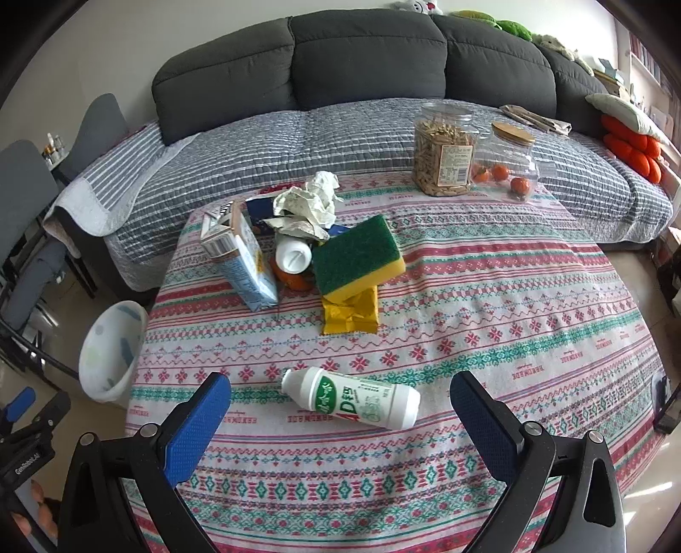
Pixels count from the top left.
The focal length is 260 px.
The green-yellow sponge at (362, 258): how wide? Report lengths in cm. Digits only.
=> 8.5
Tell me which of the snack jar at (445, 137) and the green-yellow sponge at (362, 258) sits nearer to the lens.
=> green-yellow sponge
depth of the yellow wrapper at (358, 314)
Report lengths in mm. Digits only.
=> 261
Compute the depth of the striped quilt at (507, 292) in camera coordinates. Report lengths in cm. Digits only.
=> 26.3
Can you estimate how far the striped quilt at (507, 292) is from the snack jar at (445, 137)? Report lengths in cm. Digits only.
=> 23.8
